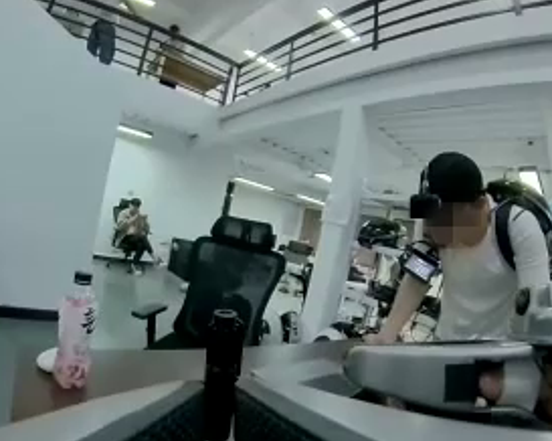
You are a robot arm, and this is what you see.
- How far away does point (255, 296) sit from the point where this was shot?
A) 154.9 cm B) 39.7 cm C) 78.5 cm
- A)
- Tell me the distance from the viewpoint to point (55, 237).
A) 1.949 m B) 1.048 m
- A)
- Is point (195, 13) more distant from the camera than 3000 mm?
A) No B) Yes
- B)
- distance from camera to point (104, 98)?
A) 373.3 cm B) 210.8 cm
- B)
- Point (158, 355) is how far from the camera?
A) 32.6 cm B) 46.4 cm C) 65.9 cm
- C)
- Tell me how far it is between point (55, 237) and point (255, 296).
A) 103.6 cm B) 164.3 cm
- B)
